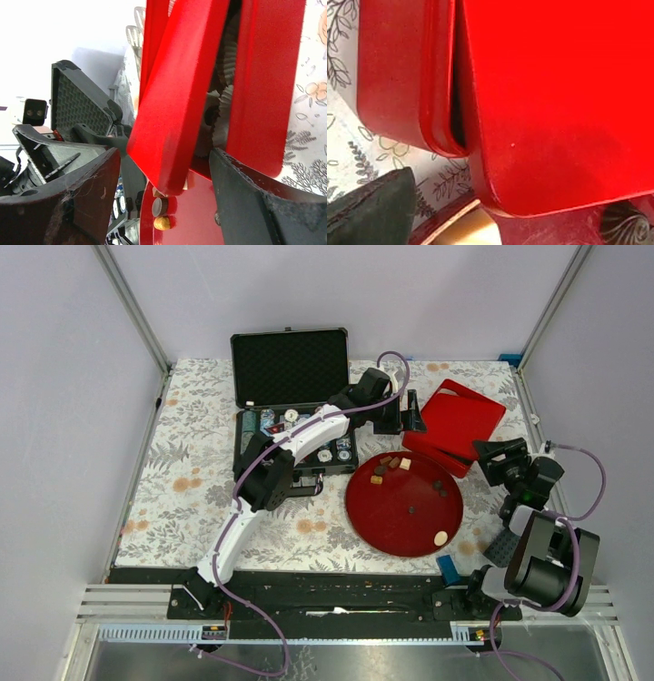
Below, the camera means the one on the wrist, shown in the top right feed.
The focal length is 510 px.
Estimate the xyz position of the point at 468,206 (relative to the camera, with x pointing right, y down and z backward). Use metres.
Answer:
(-0.008, 0.033, -0.206)

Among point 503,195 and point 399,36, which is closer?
point 503,195

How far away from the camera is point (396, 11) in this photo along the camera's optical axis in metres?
0.172

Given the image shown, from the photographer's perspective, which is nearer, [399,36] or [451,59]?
[451,59]

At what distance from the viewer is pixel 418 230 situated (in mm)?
220

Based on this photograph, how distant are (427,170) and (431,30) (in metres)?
0.087

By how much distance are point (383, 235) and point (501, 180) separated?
0.124 ft

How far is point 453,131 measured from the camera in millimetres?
158

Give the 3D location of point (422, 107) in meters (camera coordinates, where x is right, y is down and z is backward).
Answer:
(-0.020, -0.004, -0.157)

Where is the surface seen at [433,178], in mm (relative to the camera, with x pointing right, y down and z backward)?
(-24, 24, -228)

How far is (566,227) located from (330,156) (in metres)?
0.129

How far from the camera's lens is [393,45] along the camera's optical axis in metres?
0.174

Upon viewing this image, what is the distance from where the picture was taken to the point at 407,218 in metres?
0.146

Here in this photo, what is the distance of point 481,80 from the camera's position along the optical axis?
0.487 feet

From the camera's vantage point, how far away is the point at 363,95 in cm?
20.0

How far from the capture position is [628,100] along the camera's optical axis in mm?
171

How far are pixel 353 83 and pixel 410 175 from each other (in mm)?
69

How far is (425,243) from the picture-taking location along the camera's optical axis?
0.650ft

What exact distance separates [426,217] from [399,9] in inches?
3.79

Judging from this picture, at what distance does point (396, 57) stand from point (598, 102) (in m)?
0.067
